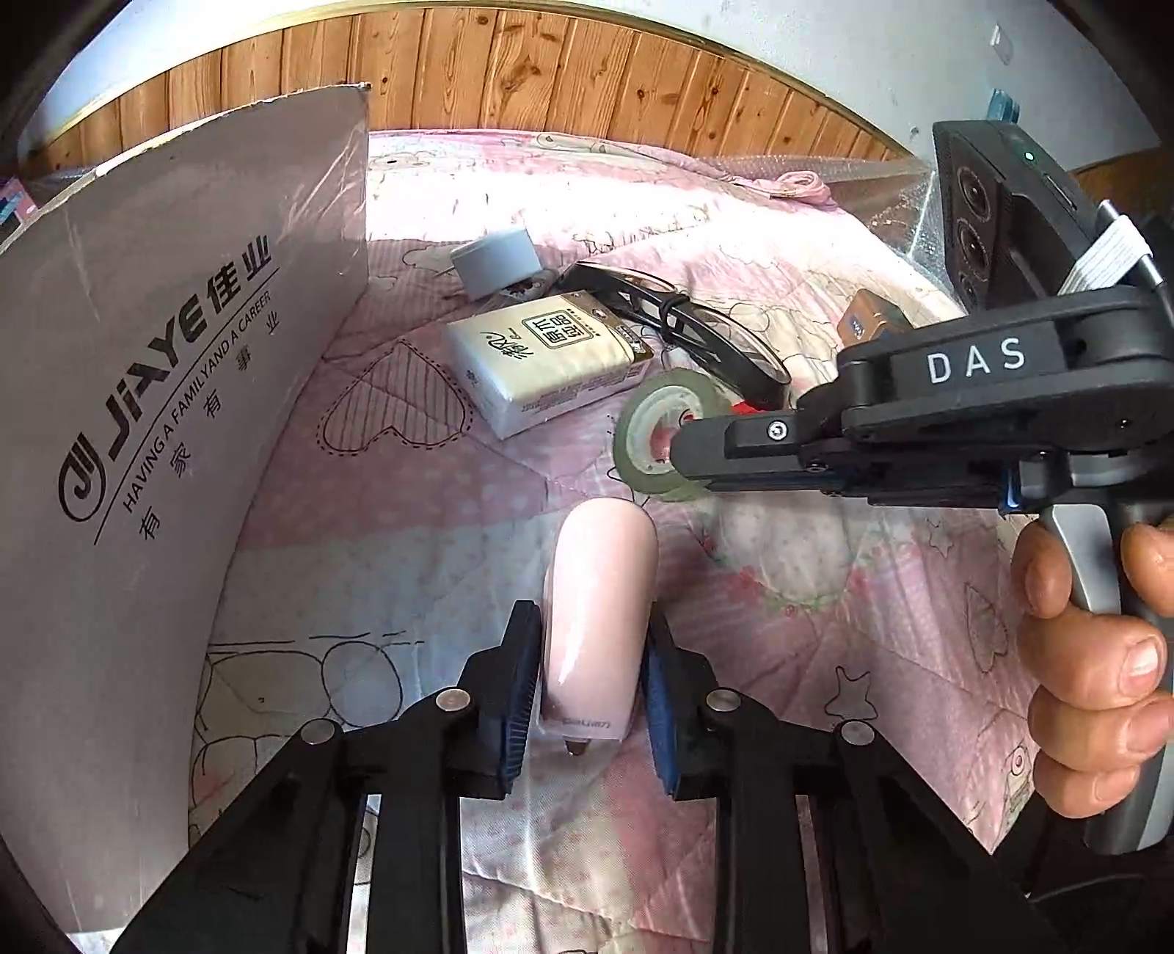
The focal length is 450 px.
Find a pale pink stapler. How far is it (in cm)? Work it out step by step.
Pixel: (601, 577)
Opposite edges: (543, 616), (645, 635)
Size in the image = √((645 − 543)² + (635 − 616)²) = 104 px
Physical size ≈ 2.3 cm
Depth = focal length × physical size ÷ size in the image = 450 × 2.3 ÷ 104 = 10.0 cm
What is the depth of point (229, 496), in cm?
11.5
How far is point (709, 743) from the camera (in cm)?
7.0
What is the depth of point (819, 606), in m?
0.15
